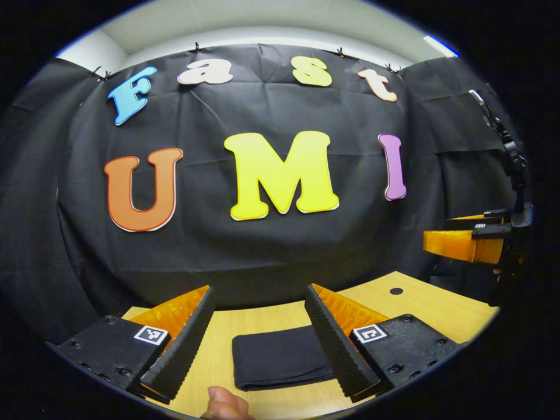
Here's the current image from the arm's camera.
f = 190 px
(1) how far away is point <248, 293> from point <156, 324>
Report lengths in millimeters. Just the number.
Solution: 505
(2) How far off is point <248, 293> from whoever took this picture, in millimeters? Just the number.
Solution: 520
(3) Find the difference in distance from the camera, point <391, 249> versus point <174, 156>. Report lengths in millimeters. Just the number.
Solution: 136
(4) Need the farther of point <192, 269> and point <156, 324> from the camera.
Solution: point <192, 269>
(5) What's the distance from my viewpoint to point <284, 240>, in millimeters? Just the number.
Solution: 532
